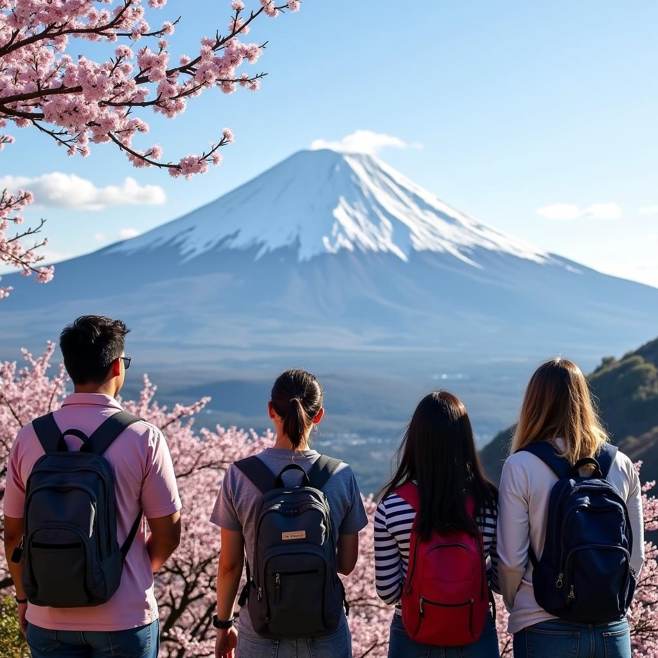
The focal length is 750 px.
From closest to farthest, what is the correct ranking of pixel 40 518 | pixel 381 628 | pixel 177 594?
pixel 40 518 < pixel 381 628 < pixel 177 594

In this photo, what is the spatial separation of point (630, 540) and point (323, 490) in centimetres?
96

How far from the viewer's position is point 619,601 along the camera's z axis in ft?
7.25

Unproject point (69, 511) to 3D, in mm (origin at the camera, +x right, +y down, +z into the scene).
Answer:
(-737, 516, 2115)

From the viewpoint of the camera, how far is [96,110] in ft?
11.3

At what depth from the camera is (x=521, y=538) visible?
232 centimetres

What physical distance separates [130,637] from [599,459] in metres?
1.56

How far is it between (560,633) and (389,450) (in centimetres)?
6395

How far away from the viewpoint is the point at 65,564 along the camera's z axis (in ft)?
6.92

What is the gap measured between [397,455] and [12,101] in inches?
96.8

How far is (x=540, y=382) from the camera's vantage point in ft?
8.02

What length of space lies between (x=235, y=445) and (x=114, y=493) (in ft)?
19.3

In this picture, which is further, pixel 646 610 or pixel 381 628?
pixel 381 628

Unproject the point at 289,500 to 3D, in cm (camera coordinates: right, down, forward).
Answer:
(-12, 52, 227)

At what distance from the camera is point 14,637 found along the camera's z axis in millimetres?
4902

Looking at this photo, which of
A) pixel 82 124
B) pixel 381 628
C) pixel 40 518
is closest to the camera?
pixel 40 518

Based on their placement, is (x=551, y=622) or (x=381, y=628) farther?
(x=381, y=628)

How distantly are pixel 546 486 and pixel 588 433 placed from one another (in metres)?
0.24

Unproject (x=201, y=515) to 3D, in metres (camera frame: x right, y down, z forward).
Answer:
(-1.23, 1.80, 7.21)

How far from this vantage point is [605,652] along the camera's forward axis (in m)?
2.26

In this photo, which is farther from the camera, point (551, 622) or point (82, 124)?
point (82, 124)

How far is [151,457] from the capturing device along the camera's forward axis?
2.28 metres

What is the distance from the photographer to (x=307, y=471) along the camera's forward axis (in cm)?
239
